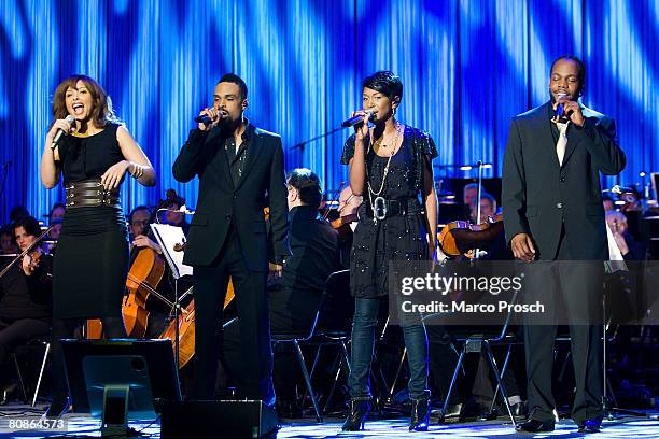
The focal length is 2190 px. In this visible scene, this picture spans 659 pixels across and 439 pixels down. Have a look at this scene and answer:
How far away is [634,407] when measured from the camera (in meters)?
13.3

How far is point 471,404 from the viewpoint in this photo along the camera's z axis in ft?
39.9

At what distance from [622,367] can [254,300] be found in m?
6.16

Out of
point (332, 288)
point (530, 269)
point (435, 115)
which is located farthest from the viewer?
point (435, 115)

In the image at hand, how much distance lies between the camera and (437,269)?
12.6m

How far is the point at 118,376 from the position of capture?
897cm

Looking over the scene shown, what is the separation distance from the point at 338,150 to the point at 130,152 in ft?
50.0

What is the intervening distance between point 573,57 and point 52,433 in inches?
116

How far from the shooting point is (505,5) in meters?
25.2

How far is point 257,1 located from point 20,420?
14.7 m

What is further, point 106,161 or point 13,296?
point 13,296

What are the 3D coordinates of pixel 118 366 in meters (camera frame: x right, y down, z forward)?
(-0.86, 0.60, 8.91)

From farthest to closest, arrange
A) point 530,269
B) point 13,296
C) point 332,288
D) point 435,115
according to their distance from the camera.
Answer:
point 435,115 → point 13,296 → point 332,288 → point 530,269

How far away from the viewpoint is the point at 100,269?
9.84 metres

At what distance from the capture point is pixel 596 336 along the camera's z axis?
9.65 m

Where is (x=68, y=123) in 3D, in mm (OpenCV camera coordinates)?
(-1171, -432, 9820)

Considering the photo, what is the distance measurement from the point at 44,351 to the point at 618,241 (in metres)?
4.48

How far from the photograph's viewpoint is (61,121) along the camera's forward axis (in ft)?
32.1

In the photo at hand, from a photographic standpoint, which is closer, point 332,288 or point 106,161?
point 106,161

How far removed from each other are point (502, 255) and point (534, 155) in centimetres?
243

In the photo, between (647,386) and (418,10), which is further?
(418,10)

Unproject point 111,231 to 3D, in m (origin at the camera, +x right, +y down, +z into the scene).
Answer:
(-0.98, 0.06, 9.84)

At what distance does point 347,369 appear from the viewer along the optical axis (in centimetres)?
1278
